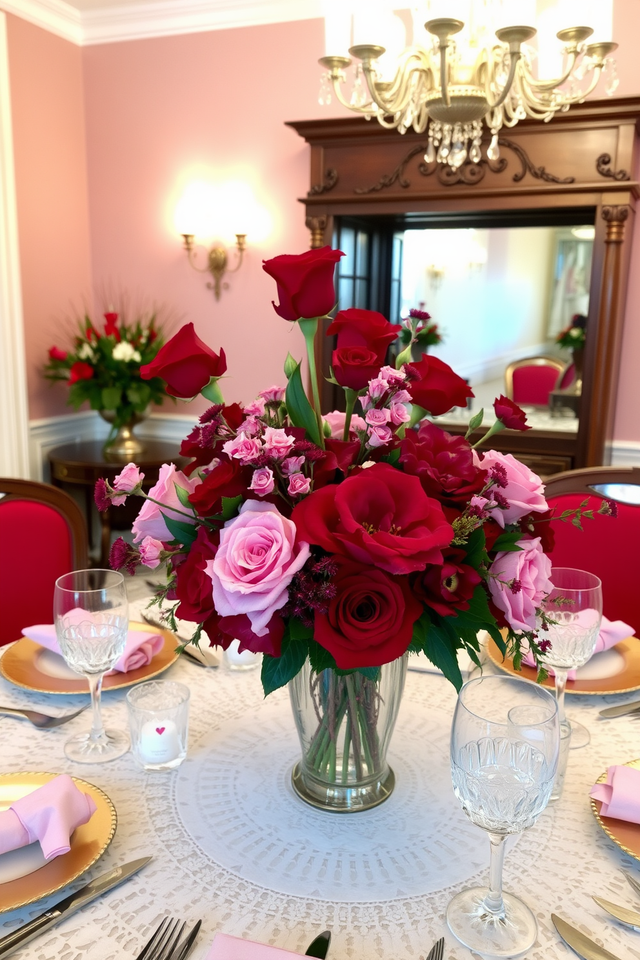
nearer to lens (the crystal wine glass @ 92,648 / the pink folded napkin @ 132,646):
The crystal wine glass
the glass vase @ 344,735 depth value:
103 cm
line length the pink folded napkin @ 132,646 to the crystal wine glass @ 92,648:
17 cm
